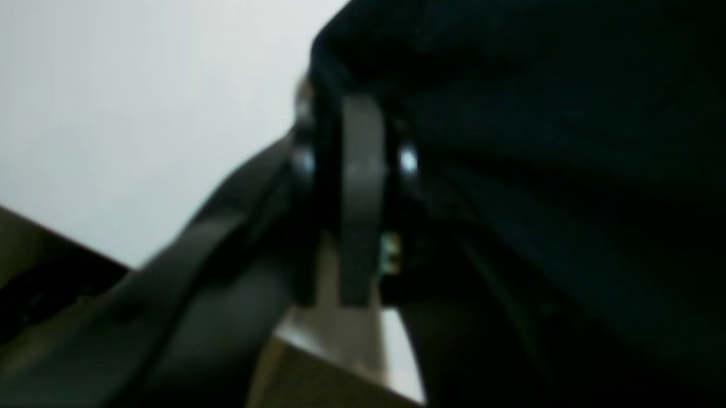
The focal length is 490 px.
Estimate the real-world distance between the spot at pixel (136, 117) and the spot at pixel (540, 55). Tell me briefly.
Best guess: 4.2 inches.
Estimate the real-world distance between the spot at pixel (702, 13) and the spot at pixel (81, 103). Tell me briefly.
Best guess: 6.4 inches.
Estimate the real-world distance between the spot at pixel (625, 111) and the spot at pixel (152, 9). Tell me briefly.
Best guess: 5.0 inches.
camera to the spot at pixel (568, 233) distance pls
Tell me briefly.
5.4 inches.
Give the depth of the spot at pixel (152, 9) relative to the camera. Tell me briefly.
Its depth is about 4.7 inches.
How far is the spot at pixel (540, 55) from where the picture was taken? Tell me briefly.
The spot at pixel (540, 55) sits about 5.1 inches away.
Camera distance of the spot at pixel (81, 103)? Tell me briefly.
It's roughly 4.9 inches from the lens.
Estimate the camera's range to the spot at pixel (702, 13). Tell me briefly.
Looks like 4.9 inches.
